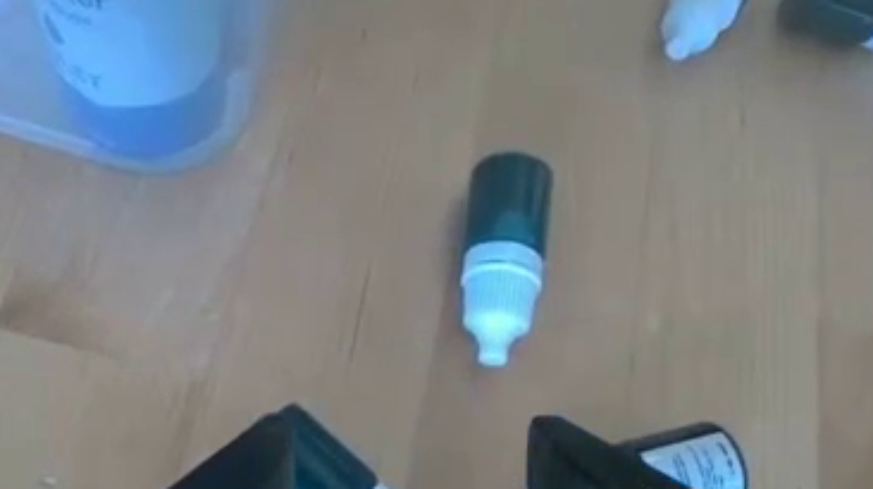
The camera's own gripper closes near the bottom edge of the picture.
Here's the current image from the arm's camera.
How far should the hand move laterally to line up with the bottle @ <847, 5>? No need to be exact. Best guess: 13 cm to the right.
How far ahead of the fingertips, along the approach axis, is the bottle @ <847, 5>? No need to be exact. Still 13 cm.
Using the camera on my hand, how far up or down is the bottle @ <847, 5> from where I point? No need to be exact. You need 7 cm up.
